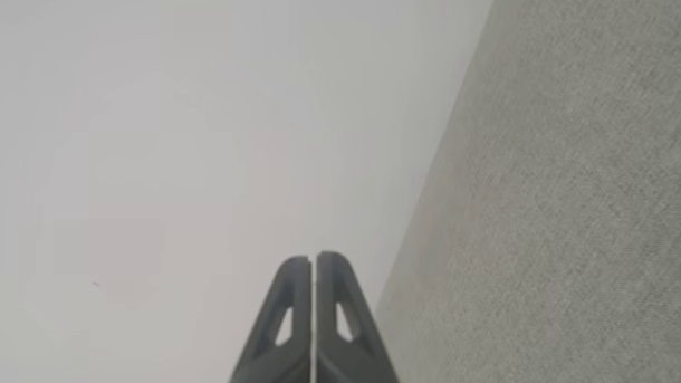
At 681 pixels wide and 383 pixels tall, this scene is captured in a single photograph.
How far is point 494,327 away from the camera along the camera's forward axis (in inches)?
11.00

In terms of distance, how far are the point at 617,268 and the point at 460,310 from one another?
13.0 centimetres

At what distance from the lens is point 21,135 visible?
51.7cm

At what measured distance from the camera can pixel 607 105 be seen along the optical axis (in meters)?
0.21

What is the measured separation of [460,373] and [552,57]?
172 mm

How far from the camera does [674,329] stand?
0.569 feet

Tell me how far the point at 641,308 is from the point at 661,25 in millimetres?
96

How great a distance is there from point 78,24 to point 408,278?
1.199ft

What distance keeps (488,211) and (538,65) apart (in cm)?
8.0

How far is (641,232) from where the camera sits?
19.1 cm

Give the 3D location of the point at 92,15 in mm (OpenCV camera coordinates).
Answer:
(-224, -159, 477)

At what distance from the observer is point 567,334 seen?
22.3cm

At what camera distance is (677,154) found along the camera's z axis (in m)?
0.18

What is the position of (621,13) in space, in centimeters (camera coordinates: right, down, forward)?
(10.8, -6.8, 21.5)

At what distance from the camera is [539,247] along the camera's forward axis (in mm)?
248

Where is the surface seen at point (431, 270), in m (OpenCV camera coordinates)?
(0.060, 0.053, 0.373)

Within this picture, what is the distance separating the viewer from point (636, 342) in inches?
7.38
